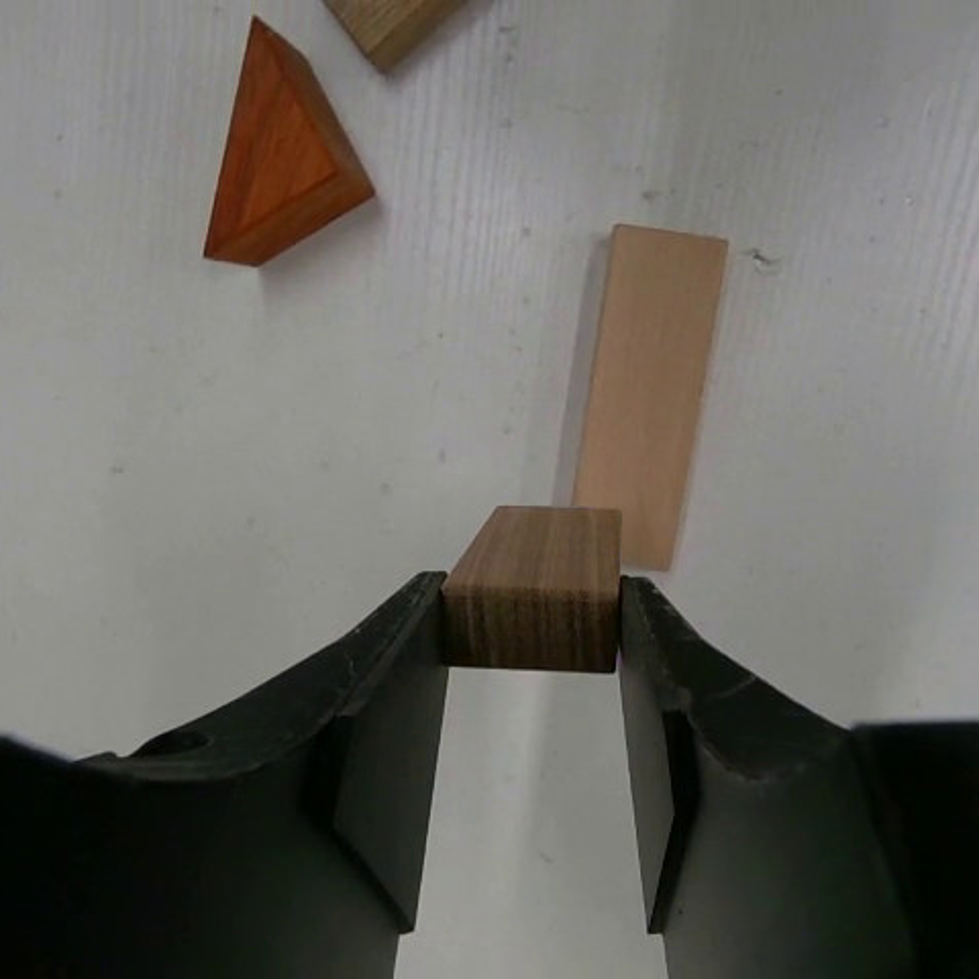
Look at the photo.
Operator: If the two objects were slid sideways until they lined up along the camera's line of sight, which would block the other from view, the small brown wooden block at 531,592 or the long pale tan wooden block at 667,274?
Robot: the small brown wooden block
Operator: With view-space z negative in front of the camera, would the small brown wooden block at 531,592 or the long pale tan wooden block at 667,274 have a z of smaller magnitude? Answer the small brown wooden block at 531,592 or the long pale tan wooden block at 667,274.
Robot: the small brown wooden block
